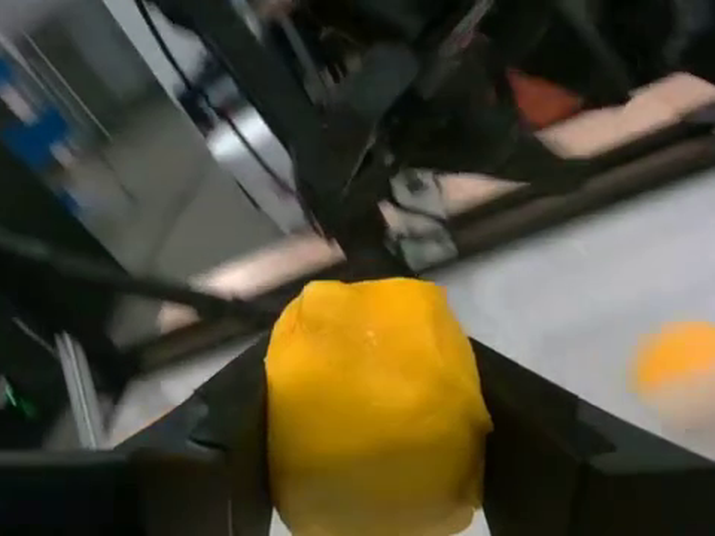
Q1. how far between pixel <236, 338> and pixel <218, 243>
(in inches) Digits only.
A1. 95.4

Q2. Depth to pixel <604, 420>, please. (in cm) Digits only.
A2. 7.0

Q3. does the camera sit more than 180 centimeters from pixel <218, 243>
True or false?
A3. true

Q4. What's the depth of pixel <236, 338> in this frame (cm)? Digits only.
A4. 57.6

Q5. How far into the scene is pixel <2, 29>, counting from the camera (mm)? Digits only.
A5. 3302

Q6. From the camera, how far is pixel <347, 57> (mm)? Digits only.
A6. 232

